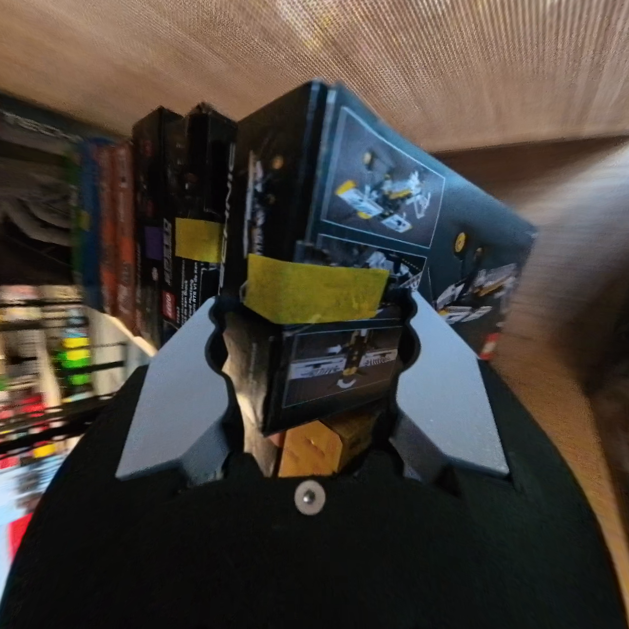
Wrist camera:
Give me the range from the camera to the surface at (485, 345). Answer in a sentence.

Relative to the camera, the surface at (485, 345) sits at a depth of 26.4 centimeters.

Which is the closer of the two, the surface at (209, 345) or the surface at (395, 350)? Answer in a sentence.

When the surface at (209, 345) and the surface at (395, 350) are compared by distance to the camera, the closer is the surface at (209, 345).

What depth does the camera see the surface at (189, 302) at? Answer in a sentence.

The distance between the lens and the surface at (189, 302) is 18.3 centimeters.

